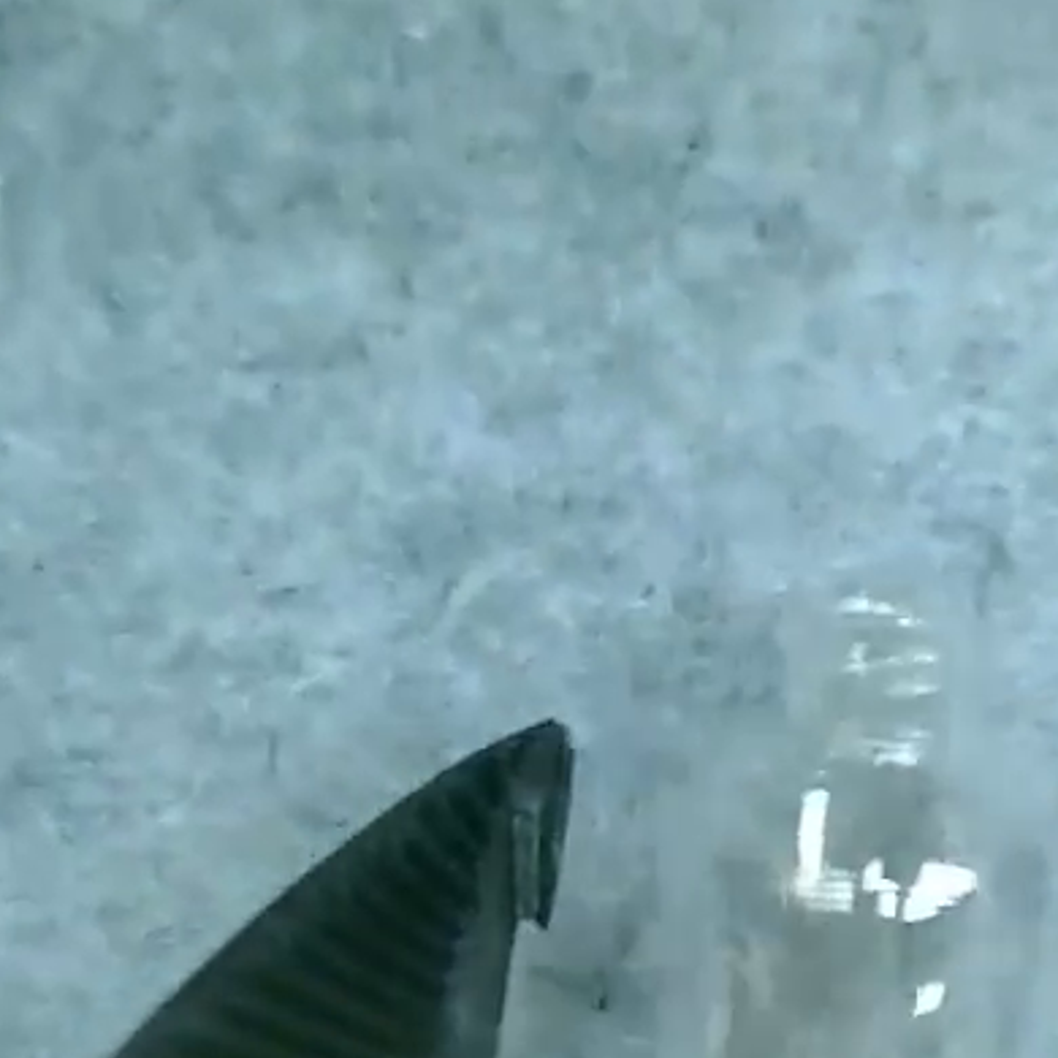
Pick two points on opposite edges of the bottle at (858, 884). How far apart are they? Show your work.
Real size ≈ 4.6 cm
Opposite edges: (668, 884), (1048, 884)
Size in pixels = 1048 - 668 = 380 px
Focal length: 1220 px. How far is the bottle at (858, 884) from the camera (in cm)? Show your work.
Distance = focal length · real size / size in pixels = 1220 · 4.6 / 380 = 14.8 cm
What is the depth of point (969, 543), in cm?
13.6
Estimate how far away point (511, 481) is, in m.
0.133
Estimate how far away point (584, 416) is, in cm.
13.1
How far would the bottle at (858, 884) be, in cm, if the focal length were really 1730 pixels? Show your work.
Distance = focal length · real size / size in pixels = 1730 · 4.6 / 380 = 20.9 cm
